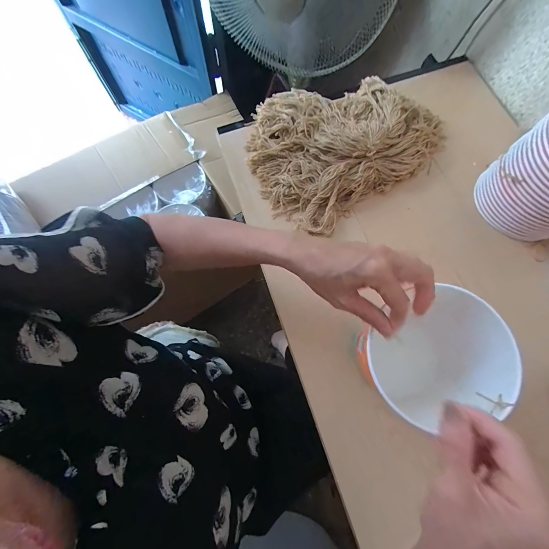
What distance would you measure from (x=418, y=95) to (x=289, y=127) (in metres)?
0.289

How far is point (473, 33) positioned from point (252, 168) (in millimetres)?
579

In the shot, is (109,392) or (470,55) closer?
(109,392)

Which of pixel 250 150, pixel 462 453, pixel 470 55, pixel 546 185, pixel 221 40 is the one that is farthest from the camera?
pixel 221 40

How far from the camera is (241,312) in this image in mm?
1154

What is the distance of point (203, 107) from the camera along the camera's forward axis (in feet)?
3.138

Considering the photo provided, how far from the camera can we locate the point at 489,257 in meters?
0.508

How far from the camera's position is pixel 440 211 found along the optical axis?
1.726 ft

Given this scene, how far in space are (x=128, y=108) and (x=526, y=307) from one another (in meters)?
1.879

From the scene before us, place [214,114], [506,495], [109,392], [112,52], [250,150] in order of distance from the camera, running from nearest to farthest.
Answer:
[506,495] < [109,392] < [250,150] < [214,114] < [112,52]

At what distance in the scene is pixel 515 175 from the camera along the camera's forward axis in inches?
16.22

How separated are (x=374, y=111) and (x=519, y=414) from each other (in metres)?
0.606

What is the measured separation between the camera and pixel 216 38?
0.824 m

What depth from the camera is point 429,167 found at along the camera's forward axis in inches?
20.57

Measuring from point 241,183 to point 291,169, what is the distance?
0.103 m

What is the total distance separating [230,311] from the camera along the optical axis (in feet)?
3.764

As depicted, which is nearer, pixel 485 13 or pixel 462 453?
pixel 462 453

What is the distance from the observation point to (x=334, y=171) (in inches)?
18.25

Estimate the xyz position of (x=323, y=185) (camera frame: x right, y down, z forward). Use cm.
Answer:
(8.8, -16.0, 47.6)

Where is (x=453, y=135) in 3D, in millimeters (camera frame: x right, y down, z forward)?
(371, -288, 550)

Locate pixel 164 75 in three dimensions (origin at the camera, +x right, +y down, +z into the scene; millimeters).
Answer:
(-448, -812, 1084)

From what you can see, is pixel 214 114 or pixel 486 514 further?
pixel 214 114

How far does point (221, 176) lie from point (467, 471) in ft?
2.791
